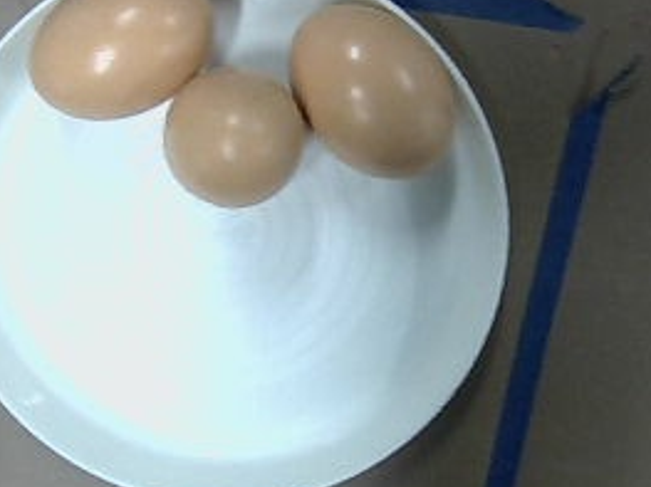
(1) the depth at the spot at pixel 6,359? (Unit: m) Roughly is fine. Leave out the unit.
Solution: 0.38
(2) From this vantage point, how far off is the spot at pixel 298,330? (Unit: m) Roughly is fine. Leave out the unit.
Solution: 0.38
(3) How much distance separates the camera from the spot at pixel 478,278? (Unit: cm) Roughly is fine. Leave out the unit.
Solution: 37
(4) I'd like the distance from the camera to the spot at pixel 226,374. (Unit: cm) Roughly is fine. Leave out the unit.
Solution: 38
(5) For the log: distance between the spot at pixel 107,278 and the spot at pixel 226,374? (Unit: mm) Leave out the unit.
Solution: 51
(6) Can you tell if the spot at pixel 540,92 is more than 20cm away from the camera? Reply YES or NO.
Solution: YES
